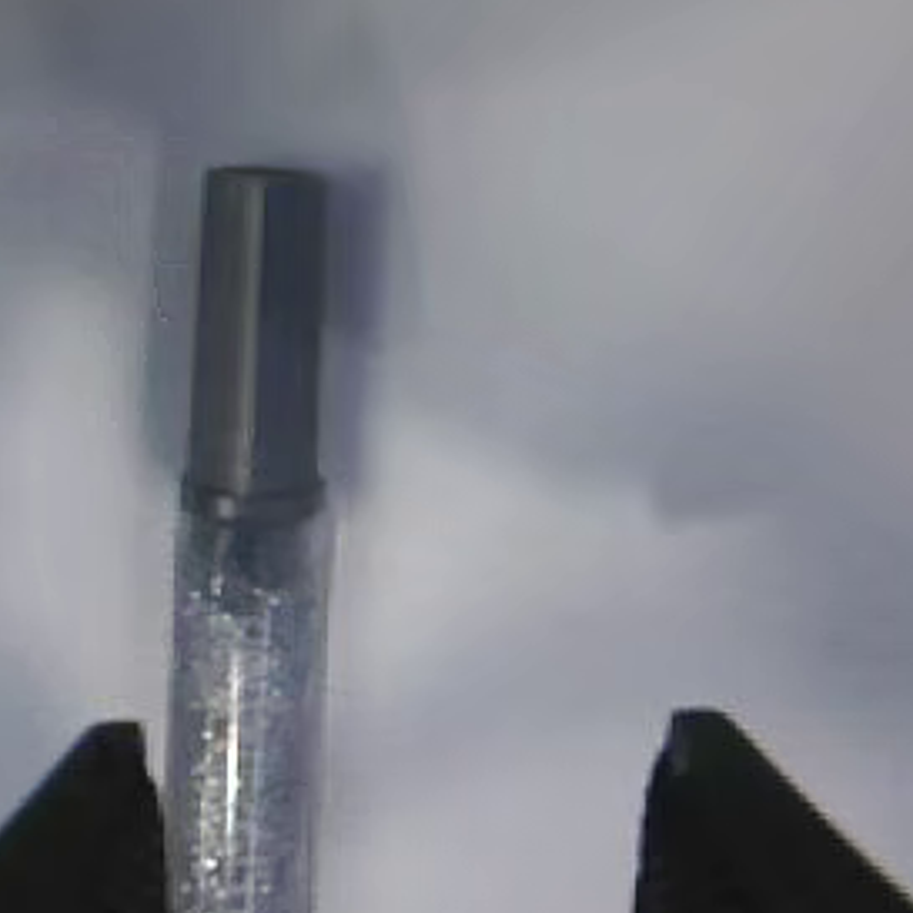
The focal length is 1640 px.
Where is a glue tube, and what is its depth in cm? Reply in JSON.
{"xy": [242, 787], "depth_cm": 16.3}
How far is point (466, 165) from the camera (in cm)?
15.8
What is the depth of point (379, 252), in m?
0.160
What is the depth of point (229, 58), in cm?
15.8
